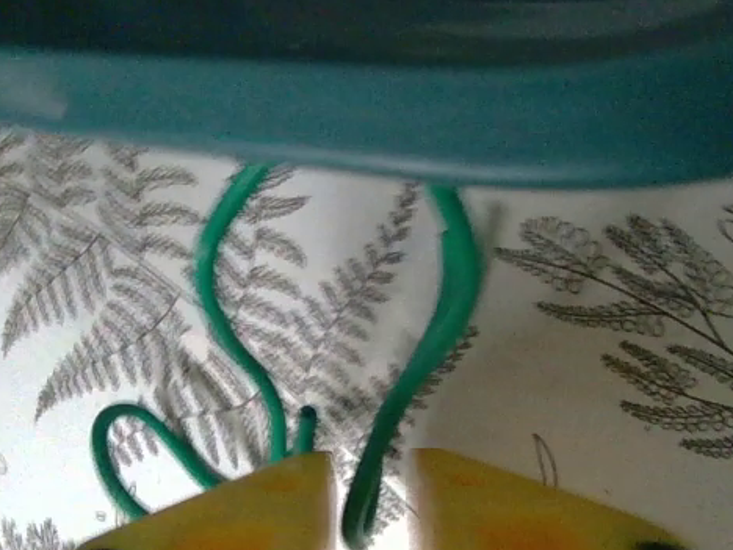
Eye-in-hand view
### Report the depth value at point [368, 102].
Roughly 3.1 cm

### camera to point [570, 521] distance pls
Roughly 7.0 cm

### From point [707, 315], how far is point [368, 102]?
Roughly 7.3 cm

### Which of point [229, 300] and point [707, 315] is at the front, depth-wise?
Point [707, 315]

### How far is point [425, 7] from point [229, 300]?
Roughly 6.4 cm

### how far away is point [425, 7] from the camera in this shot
Roughly 9.0 cm

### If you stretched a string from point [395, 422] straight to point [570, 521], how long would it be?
Roughly 4.1 cm

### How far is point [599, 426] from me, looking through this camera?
Roughly 9.3 cm

